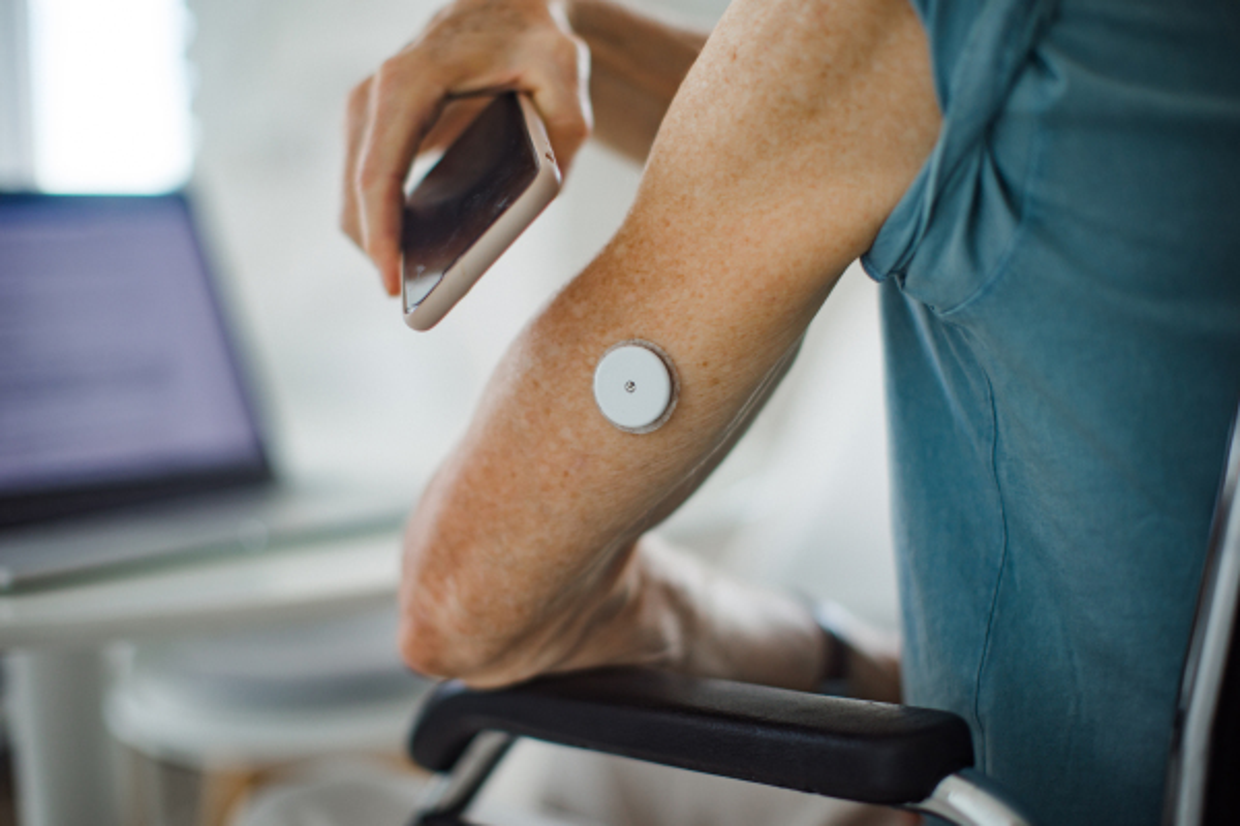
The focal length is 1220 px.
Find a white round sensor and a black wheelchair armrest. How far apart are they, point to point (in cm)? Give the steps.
White round sensor: at (635, 387), depth ≈ 45.7 cm
Black wheelchair armrest: at (711, 732), depth ≈ 48.4 cm
Difference in the image plane ≈ 14.0 cm
Depth difference = 48.4 - 45.7 = 2.7 cm
Total distance = √(difference in the image plane² + depth difference²) = √(14.0² + 2.7²) = 14.3 cm
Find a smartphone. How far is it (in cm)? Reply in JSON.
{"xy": [474, 207], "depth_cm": 50.2}
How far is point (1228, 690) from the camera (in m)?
0.39
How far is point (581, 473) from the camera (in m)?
0.48
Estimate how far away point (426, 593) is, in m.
0.55
